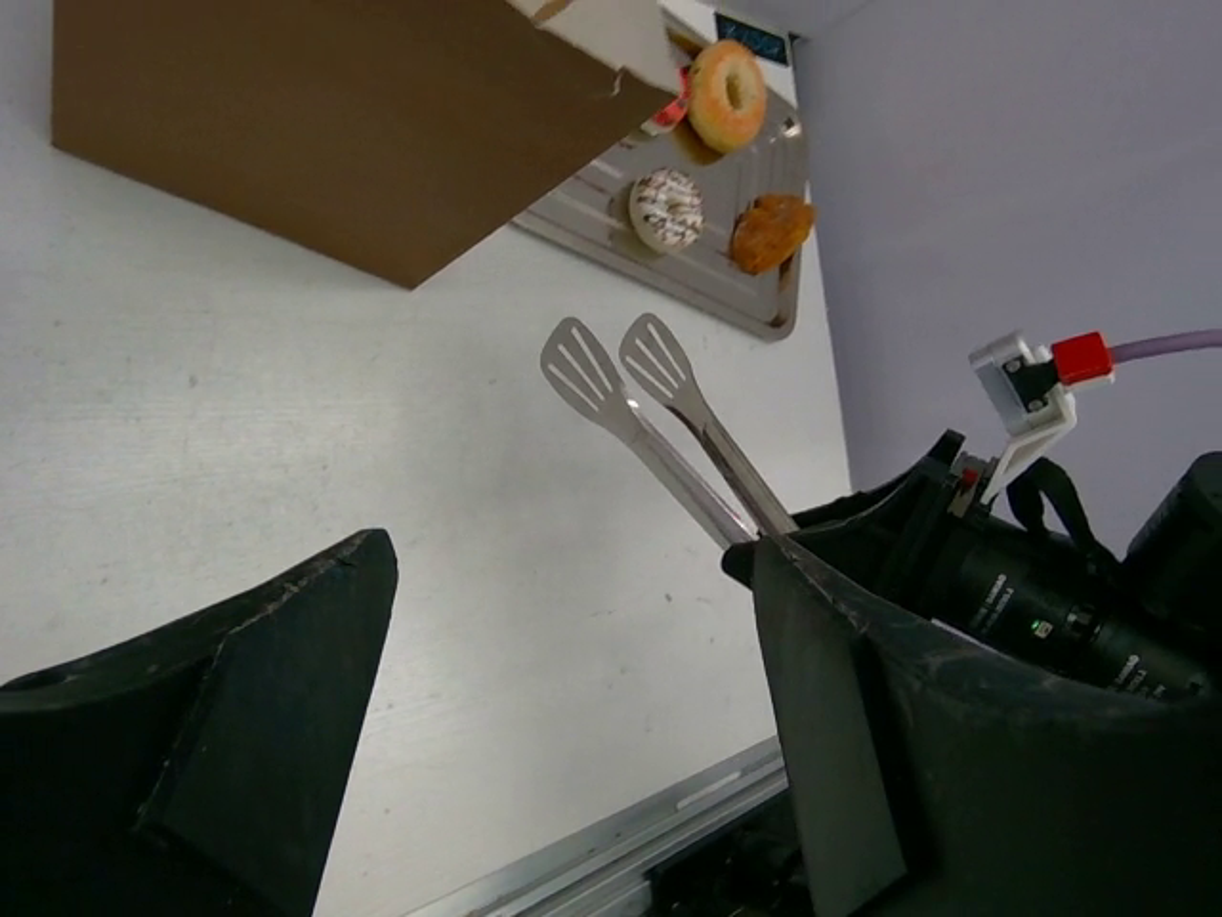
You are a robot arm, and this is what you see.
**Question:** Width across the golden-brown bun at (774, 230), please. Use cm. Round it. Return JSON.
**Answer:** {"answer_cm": 6}

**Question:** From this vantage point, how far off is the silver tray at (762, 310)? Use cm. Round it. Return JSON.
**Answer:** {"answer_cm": 72}

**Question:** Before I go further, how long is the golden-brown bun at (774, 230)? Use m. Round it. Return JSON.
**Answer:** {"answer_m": 0.09}

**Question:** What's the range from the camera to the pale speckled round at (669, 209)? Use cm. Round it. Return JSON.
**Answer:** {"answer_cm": 62}

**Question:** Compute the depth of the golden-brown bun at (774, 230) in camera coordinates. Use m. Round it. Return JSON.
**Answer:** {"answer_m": 0.71}

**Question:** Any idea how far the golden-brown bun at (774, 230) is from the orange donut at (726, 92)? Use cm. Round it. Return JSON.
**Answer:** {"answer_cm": 13}

